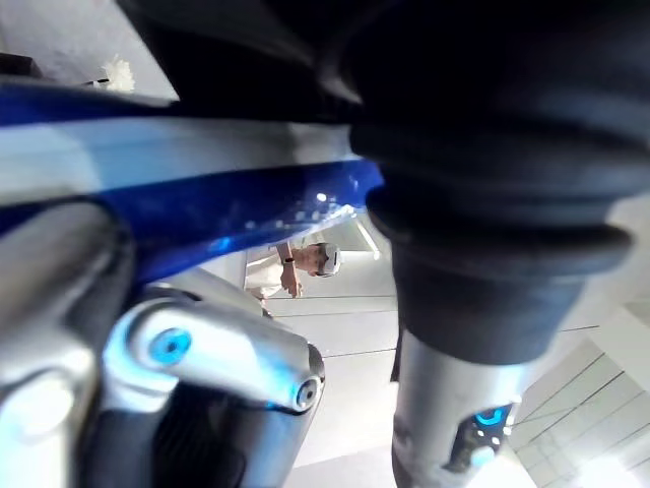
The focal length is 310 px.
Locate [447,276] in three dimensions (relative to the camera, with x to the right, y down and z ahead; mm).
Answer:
(31, 5, 83)

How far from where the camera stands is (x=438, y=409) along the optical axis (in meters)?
0.111

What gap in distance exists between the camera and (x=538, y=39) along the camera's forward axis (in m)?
0.054

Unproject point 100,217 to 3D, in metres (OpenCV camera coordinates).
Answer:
(-0.044, -0.007, 0.058)

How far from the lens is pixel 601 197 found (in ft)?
0.234

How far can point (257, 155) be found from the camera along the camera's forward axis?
0.261 ft

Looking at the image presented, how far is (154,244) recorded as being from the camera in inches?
2.92

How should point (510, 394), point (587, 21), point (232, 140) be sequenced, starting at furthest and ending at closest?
point (510, 394) > point (232, 140) > point (587, 21)

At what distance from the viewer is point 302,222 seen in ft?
0.326

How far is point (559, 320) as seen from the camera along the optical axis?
95 mm

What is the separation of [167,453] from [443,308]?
8.0 centimetres

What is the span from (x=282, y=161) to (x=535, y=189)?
0.062 metres

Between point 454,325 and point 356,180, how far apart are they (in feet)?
0.192

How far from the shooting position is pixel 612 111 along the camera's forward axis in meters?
0.065

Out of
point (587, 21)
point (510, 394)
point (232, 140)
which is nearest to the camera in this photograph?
point (587, 21)

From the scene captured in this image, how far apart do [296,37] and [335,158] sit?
3.9 cm

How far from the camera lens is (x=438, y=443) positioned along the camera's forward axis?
0.384 feet

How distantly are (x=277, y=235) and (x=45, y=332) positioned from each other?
0.188 ft

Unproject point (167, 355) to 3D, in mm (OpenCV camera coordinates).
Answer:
(-32, 19, 60)

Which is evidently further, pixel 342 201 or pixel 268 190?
pixel 342 201

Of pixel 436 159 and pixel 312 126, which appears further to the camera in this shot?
pixel 312 126

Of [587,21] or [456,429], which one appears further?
[456,429]
